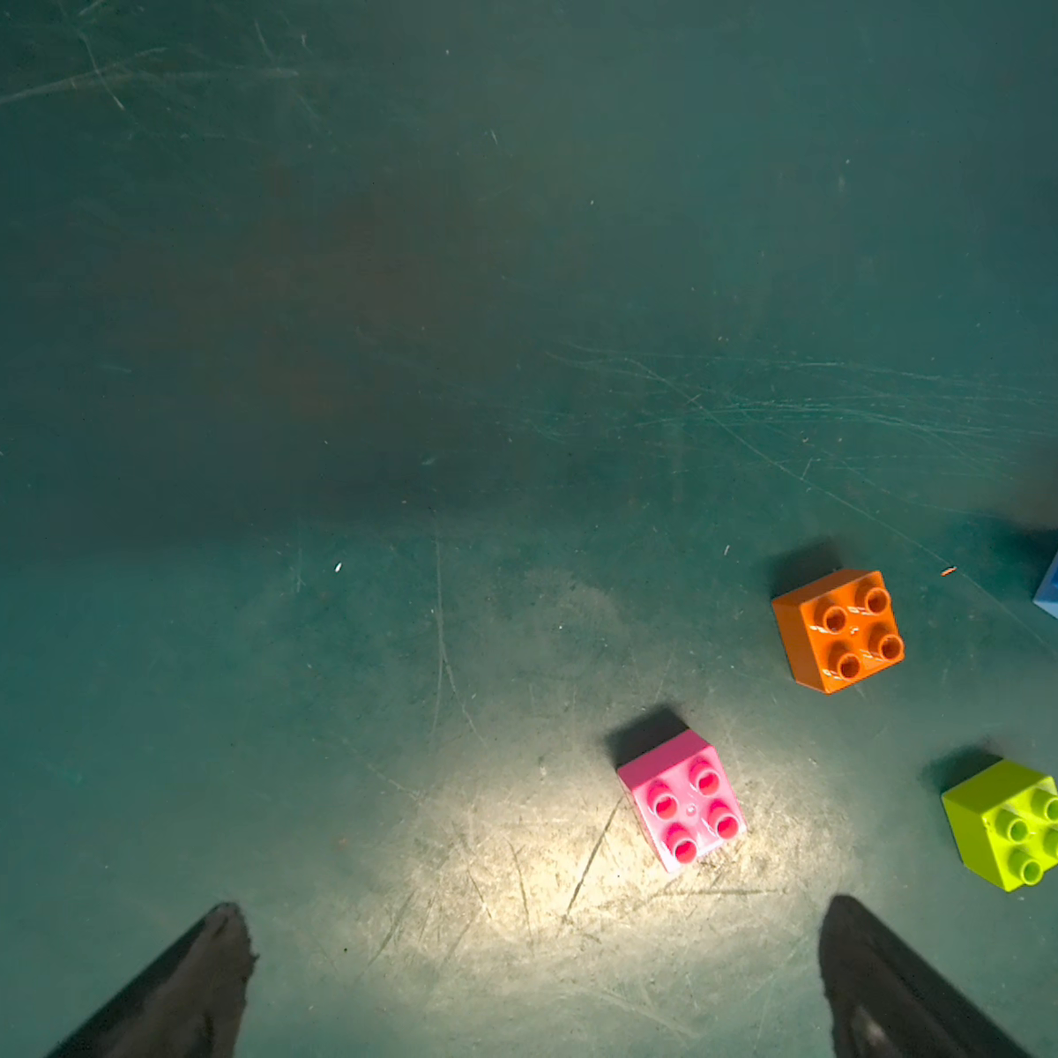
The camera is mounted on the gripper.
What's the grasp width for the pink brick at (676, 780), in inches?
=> 1.2in
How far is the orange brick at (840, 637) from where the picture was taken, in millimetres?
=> 201mm
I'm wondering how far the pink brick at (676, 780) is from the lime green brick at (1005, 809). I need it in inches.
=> 5.0in
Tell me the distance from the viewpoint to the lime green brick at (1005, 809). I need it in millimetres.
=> 216mm
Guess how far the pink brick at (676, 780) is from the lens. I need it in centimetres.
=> 19.5cm
